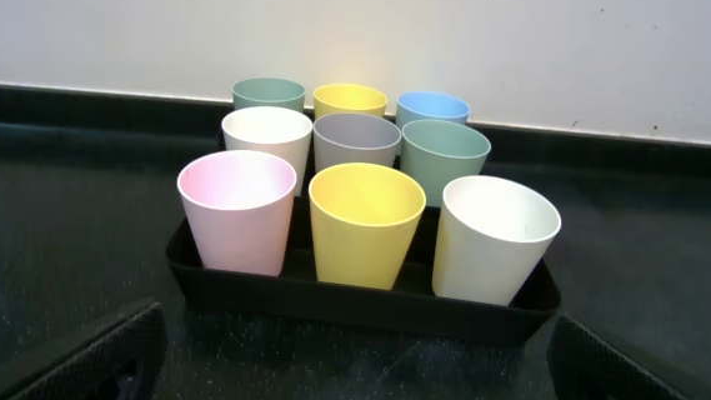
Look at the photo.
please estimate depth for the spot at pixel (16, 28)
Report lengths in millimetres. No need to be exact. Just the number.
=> 428
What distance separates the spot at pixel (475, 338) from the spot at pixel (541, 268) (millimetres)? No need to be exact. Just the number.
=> 67
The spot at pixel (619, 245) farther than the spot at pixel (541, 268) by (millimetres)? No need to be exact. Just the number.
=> 108
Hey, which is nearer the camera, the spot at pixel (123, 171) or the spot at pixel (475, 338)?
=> spot at pixel (475, 338)
